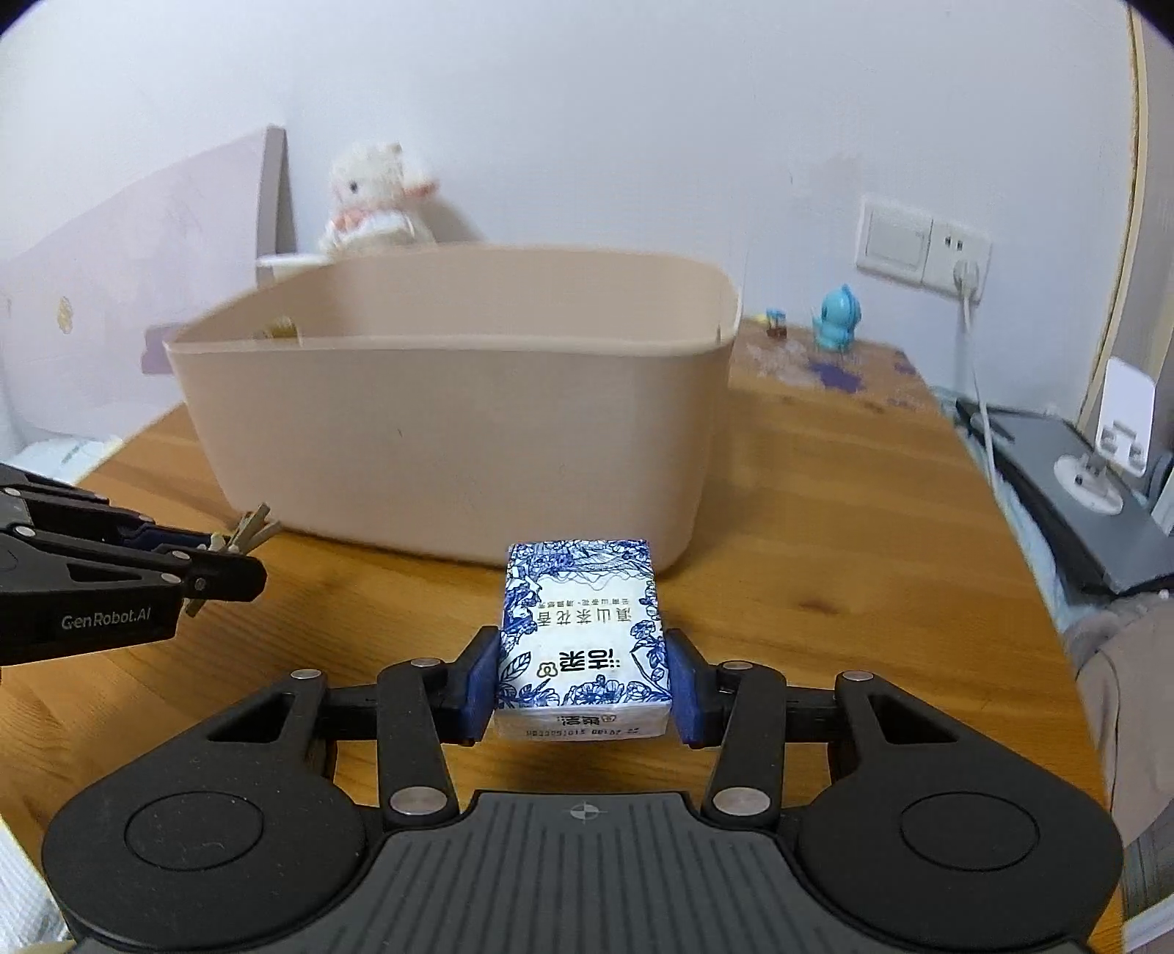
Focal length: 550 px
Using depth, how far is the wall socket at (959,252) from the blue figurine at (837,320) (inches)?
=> 8.0 in
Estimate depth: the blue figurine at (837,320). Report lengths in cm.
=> 52.0 cm
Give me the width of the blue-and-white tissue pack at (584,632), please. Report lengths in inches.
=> 1.6 in
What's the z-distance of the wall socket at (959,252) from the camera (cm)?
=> 48.4 cm
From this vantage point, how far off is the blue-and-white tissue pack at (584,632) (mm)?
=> 135 mm
